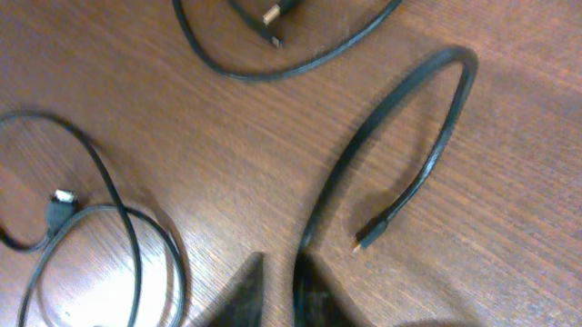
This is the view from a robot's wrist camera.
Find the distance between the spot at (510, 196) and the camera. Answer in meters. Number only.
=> 0.174
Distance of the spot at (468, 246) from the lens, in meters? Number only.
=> 0.180
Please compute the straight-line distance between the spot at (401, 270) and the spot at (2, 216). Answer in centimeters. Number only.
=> 40.5
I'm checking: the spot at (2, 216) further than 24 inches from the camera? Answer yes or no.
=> No.
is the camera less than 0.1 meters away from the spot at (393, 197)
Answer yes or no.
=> No.
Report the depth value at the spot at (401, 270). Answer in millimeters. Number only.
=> 191
